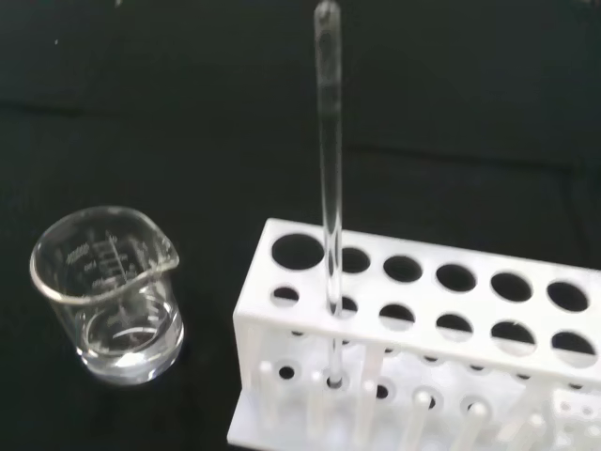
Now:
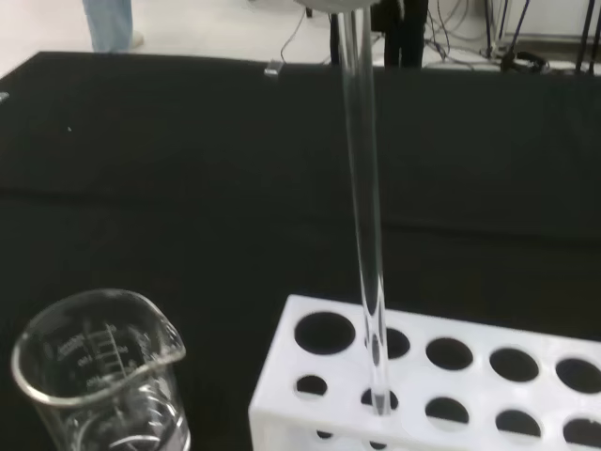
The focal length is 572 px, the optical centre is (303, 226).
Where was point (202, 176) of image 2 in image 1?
[192, 92]
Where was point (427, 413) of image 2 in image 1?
[380, 317]
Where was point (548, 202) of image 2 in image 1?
[518, 128]
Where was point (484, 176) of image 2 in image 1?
[461, 100]
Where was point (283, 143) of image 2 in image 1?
[271, 60]
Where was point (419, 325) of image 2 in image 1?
[379, 245]
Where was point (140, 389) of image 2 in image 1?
[140, 291]
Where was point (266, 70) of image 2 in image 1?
out of view
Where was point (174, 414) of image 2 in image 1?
[169, 311]
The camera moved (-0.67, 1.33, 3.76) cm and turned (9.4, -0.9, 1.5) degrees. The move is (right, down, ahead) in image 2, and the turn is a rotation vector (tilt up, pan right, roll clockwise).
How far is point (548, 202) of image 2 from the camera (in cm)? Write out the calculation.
Match in image 1: (518, 128)
Lens distortion: small
Corrected for the turn = (518, 128) rotated by (-9.4, 0.9, -1.5) degrees = (524, 217)
Parallax in x = 524 − 548 = -24 px
Pixels from centre = 524 − 303 = 221 px
Depth = (focal length × move right − pixels from centre × move ahead) / parallax = (572 × (-0.67) − 221 × 3.76) / (-24) = (-383.24 − 830.96) / (-24) = -1214.2 / (-24) = 50.6 cm
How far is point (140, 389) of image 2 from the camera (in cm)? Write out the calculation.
Match in image 1: (140, 291)
Lens distortion: small
Corrected for the turn = (140, 291) rotated by (-9.4, 0.9, -1.5) degrees = (147, 393)
Parallax in x = 147 − 140 = 7 px, too small to triangulate
Depth ≈ 28.2 cm
